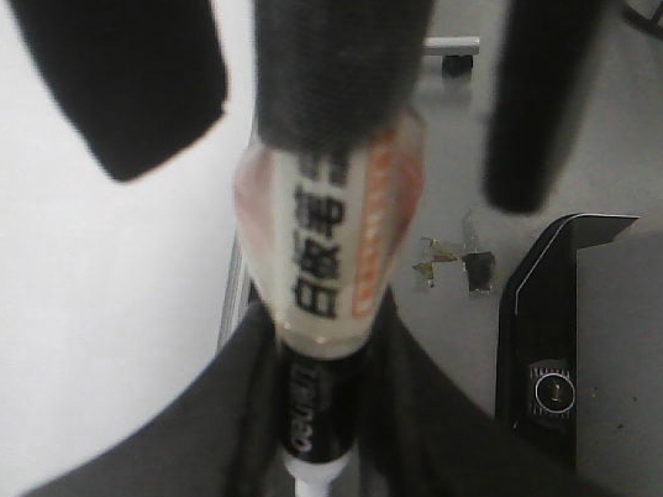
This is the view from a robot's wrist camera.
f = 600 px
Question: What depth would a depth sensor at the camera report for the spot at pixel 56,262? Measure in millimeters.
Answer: 312

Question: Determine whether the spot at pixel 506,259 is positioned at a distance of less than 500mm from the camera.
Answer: No.

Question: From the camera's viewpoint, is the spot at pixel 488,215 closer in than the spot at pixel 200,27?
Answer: No.

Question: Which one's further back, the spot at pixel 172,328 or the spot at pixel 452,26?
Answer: spot at pixel 452,26

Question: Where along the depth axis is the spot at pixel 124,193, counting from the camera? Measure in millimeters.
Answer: 335

